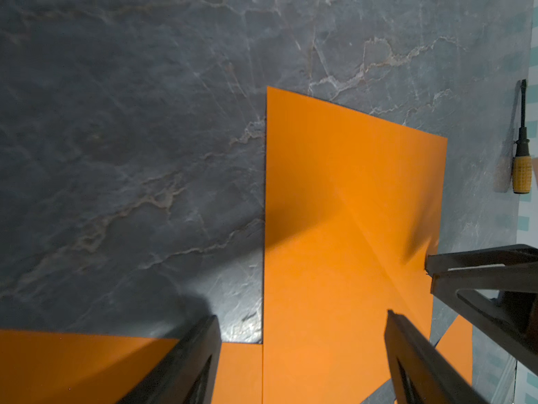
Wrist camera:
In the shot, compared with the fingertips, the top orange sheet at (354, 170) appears higher.
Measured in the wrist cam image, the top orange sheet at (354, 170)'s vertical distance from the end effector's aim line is 3.9 centimetres up.
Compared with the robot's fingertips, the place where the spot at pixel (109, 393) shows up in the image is lower.
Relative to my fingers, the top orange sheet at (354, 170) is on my right.
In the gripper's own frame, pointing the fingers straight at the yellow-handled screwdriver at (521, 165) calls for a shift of 34.5 centimetres right and 2.8 centimetres down.
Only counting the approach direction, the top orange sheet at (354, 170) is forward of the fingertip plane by 7.4 centimetres.
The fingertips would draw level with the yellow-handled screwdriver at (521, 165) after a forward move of 27.9 centimetres.
